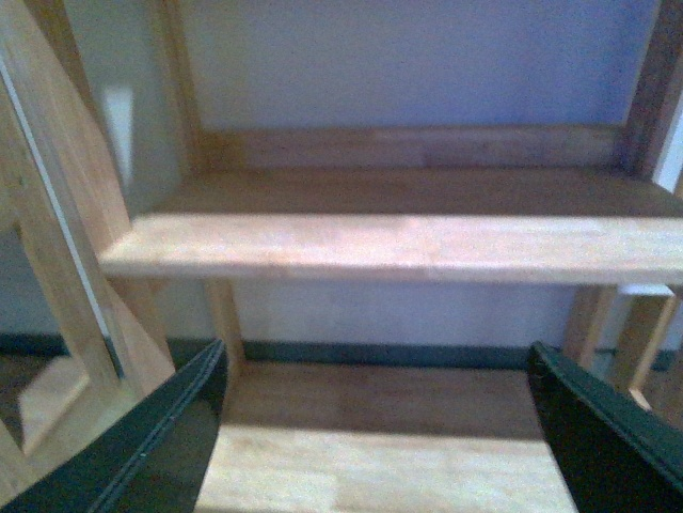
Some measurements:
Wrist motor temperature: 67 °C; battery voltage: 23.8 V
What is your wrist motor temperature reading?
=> 67 °C
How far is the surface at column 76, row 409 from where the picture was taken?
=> In camera coordinates, the surface at column 76, row 409 has a depth of 78.9 centimeters.
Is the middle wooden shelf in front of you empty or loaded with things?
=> Empty
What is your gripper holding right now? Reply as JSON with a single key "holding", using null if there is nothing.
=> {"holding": null}
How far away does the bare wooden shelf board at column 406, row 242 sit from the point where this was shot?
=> The bare wooden shelf board at column 406, row 242 is at a depth of 41.3 centimeters.
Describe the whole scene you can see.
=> A light-coloured wooden shelving unit with wide boards and upright posts stands in front of a pale wall. Two dark gripper fingers reach in from the lower left and lower right corners. The picture is rather dim and slightly blurry.
